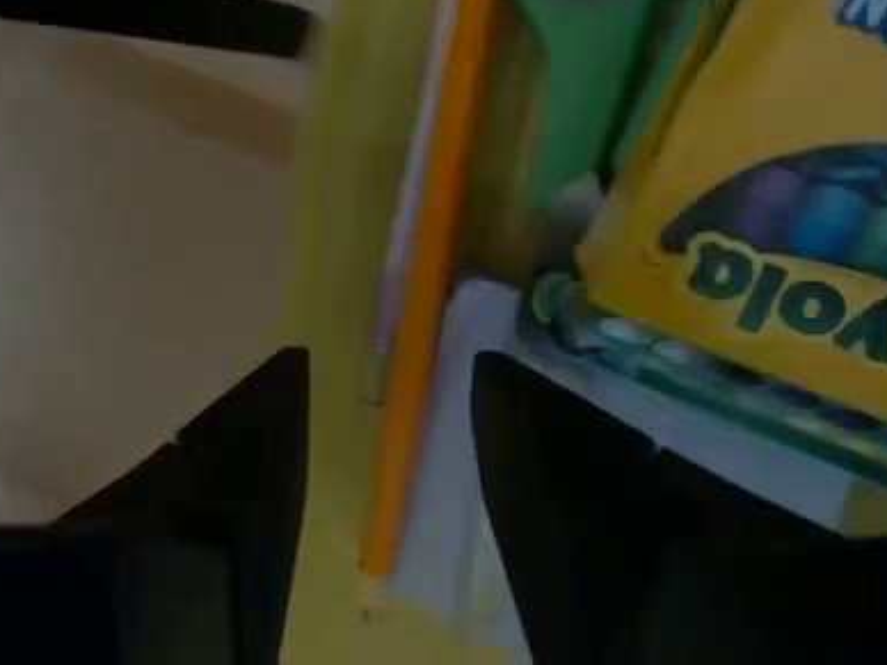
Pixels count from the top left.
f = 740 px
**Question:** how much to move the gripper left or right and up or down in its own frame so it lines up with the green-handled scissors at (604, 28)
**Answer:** right: 3.6 centimetres; up: 5.0 centimetres

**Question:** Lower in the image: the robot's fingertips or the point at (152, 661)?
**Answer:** the point at (152, 661)

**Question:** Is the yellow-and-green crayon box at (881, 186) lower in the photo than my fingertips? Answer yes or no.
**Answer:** no

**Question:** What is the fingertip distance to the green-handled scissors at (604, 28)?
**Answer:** 7.3 centimetres

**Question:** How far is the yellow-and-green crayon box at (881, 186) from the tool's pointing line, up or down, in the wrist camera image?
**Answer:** up: 3.2 centimetres

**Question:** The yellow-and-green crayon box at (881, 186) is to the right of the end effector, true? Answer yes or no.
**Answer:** yes

